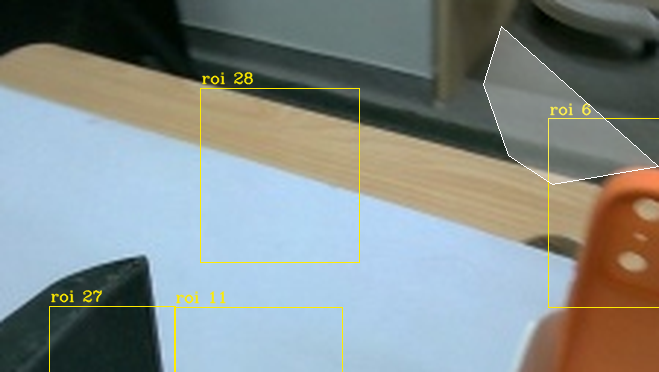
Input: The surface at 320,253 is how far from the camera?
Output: 14.7 inches
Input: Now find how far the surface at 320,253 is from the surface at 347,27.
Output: 51.0 inches
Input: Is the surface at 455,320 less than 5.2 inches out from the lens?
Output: No
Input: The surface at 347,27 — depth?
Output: 62.9 inches
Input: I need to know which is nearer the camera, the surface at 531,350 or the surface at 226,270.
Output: The surface at 531,350
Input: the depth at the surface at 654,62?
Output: 66.6 inches
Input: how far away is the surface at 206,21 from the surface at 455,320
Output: 63.2 inches
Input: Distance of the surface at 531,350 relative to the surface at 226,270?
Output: 8.3 inches
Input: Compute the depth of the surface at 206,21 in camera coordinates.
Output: 70.8 inches
